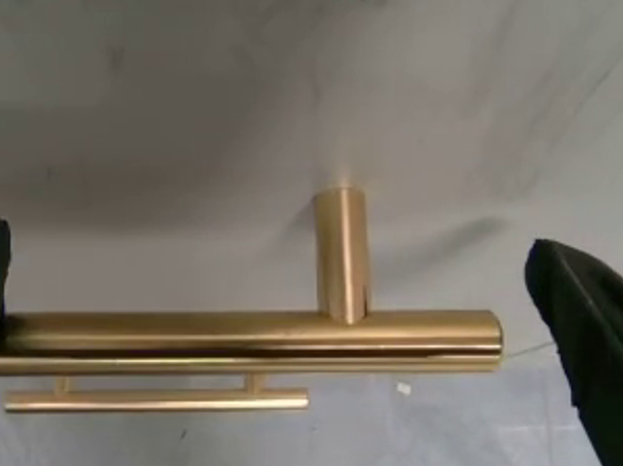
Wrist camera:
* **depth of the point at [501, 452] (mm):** 531
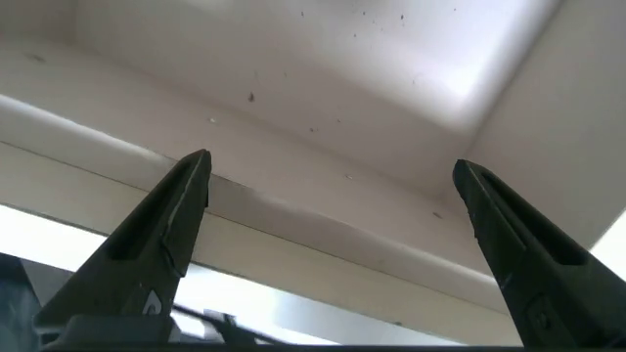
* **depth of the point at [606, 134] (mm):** 176
